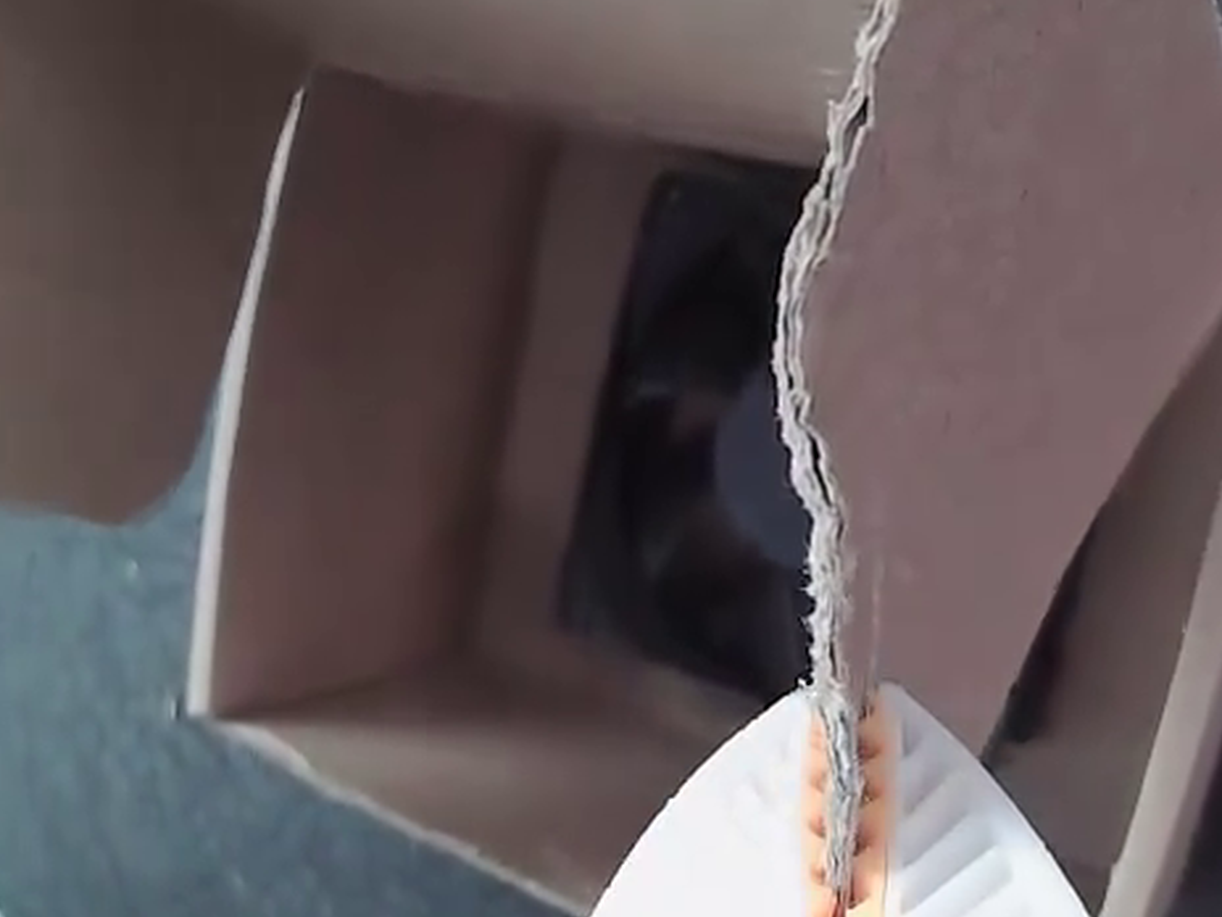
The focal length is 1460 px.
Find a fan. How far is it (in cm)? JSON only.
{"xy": [686, 562], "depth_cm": 30.2}
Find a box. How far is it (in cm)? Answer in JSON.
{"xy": [404, 483], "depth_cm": 29.9}
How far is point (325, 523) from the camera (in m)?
0.280
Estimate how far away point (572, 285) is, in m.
0.314
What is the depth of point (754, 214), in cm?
29.4
